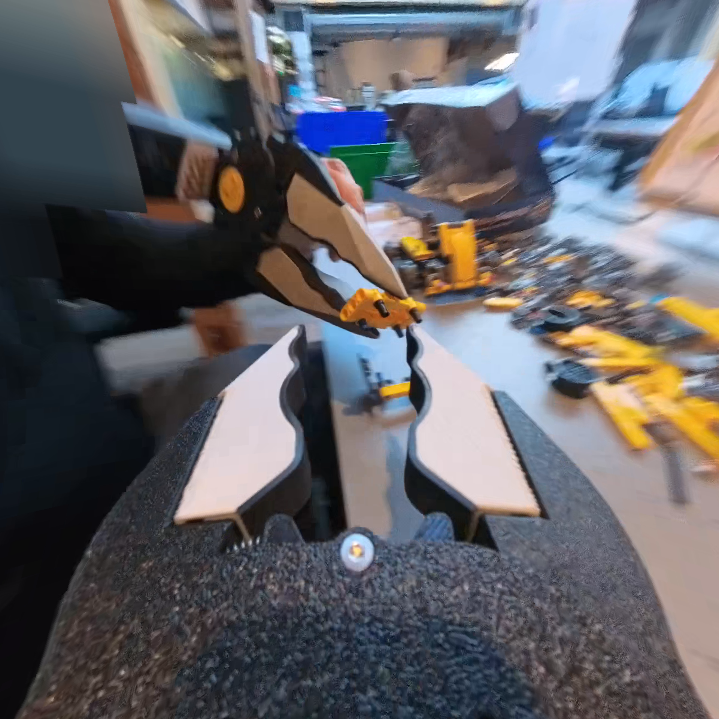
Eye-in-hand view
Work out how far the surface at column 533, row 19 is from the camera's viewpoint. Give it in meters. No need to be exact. 2.30 m
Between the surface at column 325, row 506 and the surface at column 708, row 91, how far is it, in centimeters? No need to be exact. 74 cm
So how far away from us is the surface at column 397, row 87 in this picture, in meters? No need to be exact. 1.54 m
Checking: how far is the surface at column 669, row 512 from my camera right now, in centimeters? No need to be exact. 18 cm
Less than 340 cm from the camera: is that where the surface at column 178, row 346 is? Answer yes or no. Yes
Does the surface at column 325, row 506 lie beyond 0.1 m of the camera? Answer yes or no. Yes
